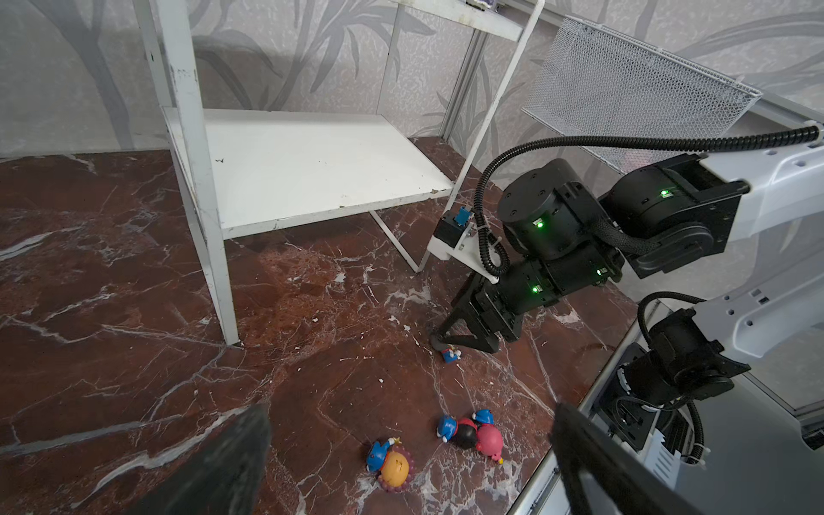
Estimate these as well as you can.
Tell me the horizontal and vertical moves to align the end effector with the orange-headed toy at pixel 392,466.
Options: 0.6 inches to the left, then 8.2 inches down | 0.6 inches to the left, then 8.2 inches up
Answer:
0.6 inches to the left, then 8.2 inches down
How far to go forward till I'm level with the orange-headed toy at pixel 392,466?
Options: 6.7 inches | 18.4 inches | 11.2 inches | 4.1 inches
Answer:
4.1 inches
